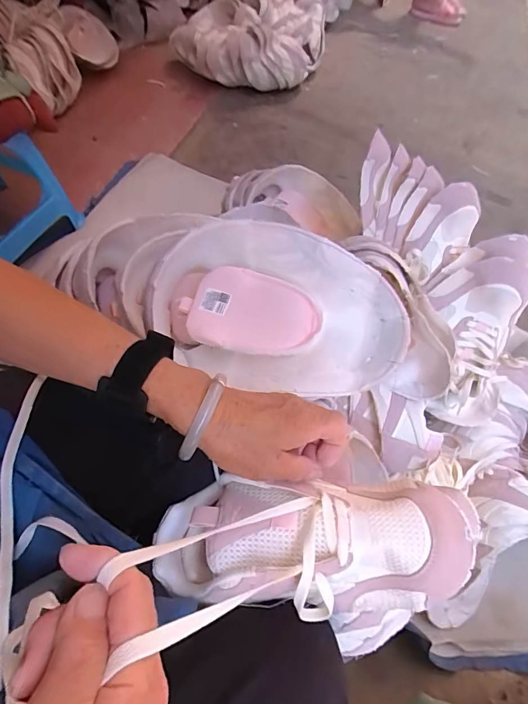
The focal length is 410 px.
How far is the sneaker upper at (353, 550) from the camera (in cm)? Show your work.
Opposite edges: (155, 563), (473, 567)
True size ≈ 24.3 cm
Size in the image = √((473 - 155)² + (567 - 563)²) = 318 px
Depth = focal length × true size / size in the image = 410 × 24.3 / 318 = 31.3 cm
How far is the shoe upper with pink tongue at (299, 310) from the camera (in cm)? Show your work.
Opposite edges: (147, 292), (410, 330)
True size ≈ 23.8 cm
Size in the image = √((410 - 147)² + (330 - 292)²) = 266 px
Depth = focal length × true size / size in the image = 410 × 23.8 / 266 = 36.7 cm
